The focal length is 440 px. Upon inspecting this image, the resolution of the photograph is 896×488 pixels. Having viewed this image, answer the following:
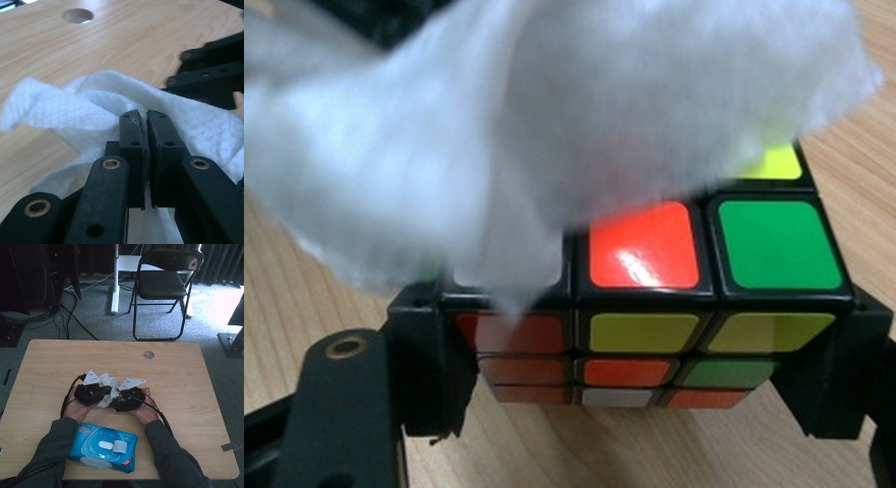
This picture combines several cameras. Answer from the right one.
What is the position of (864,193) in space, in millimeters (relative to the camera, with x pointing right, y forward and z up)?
(117, 174, 20)

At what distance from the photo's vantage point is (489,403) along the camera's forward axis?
0.416ft

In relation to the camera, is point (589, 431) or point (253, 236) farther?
point (253, 236)

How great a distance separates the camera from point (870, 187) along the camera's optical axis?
6.93 inches

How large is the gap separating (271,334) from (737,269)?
0.474 feet

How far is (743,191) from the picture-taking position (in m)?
0.06

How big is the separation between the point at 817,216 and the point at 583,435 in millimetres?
89

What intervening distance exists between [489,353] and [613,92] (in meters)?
0.04

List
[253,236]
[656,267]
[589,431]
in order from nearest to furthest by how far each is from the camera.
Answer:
[656,267]
[589,431]
[253,236]

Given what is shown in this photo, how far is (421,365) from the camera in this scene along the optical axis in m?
0.06

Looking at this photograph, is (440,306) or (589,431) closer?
(440,306)

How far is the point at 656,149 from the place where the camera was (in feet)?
0.22

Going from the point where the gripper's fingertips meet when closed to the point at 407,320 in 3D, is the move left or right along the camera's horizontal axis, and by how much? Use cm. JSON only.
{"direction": "left", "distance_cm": 3.1}

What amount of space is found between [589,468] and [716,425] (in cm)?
3.7

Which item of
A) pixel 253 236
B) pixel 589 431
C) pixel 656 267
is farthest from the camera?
pixel 253 236

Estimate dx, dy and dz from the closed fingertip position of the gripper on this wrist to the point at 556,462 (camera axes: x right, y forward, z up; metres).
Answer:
(-0.013, 0.006, -0.052)

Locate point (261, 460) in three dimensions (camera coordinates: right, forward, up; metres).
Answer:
(-0.041, 0.058, -0.029)

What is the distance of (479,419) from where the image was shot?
0.12 m

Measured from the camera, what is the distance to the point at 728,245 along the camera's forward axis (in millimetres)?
57

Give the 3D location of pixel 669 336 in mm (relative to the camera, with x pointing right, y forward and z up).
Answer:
(13, 60, -13)

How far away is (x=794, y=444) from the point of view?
12.1 cm

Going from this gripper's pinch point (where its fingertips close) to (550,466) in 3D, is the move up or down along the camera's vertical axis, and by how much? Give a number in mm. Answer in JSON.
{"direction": "down", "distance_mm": 53}

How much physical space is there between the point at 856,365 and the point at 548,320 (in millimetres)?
44

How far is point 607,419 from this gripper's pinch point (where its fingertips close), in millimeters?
45

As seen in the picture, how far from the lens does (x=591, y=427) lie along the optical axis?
123mm

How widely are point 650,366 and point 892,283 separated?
0.13 meters

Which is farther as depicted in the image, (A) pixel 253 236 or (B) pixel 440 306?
(A) pixel 253 236
